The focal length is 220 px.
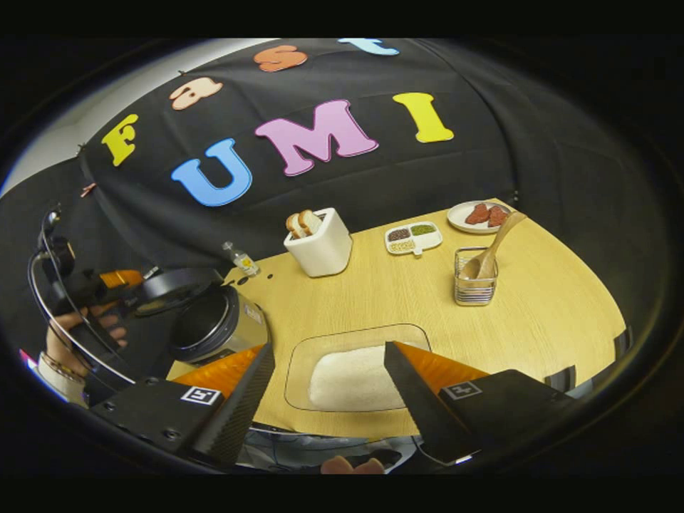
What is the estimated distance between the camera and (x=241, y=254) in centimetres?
73.4

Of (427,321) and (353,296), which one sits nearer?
(427,321)

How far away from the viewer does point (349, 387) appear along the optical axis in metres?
0.297

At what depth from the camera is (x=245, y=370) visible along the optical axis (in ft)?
0.316

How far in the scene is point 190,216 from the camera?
2.516ft

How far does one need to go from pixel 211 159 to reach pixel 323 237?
1.980ft

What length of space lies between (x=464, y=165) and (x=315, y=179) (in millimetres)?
594

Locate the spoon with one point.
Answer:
[490, 254]

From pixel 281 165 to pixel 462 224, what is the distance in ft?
2.091

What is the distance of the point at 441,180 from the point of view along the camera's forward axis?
71.3 centimetres

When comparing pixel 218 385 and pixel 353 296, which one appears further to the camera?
pixel 353 296

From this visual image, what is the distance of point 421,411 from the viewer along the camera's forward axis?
7.1 cm

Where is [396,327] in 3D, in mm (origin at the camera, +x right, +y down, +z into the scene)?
(104, 148, 375)

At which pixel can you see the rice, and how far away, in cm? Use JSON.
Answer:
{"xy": [352, 385], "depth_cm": 30.0}

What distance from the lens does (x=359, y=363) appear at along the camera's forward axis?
33.3 centimetres

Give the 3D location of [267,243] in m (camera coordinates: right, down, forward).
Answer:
(-0.327, -0.070, 0.917)

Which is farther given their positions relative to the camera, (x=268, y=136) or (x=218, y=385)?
(x=268, y=136)

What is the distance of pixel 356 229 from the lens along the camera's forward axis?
0.868 m

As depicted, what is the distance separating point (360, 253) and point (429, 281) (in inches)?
10.30
